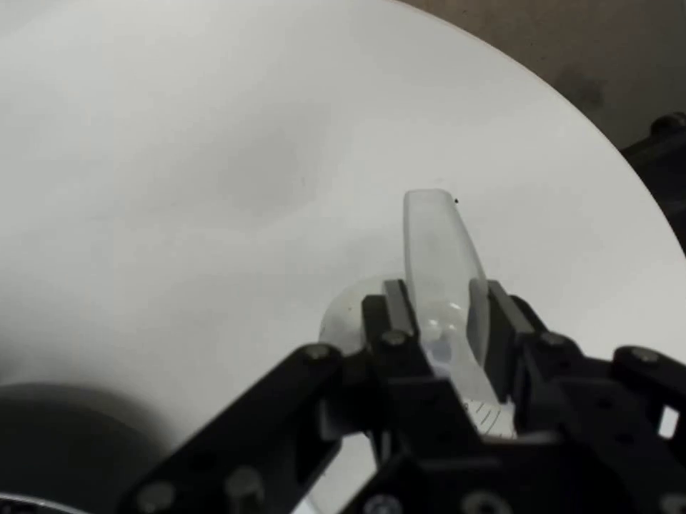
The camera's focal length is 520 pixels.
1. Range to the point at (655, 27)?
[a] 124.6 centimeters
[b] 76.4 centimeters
[a] 124.6 centimeters
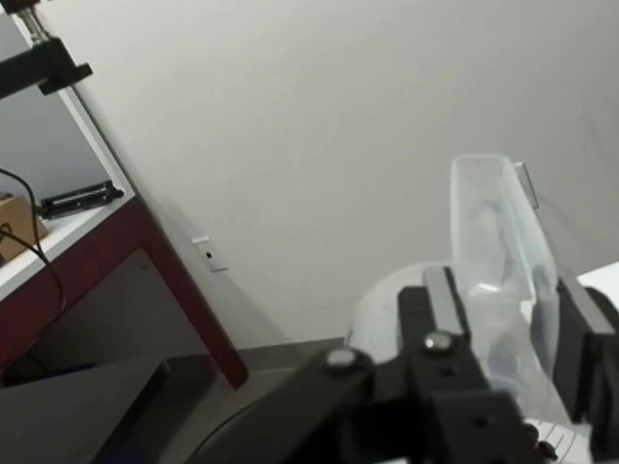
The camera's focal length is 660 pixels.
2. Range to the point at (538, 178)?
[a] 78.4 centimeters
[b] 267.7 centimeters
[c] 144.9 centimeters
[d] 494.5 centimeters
[c] 144.9 centimeters
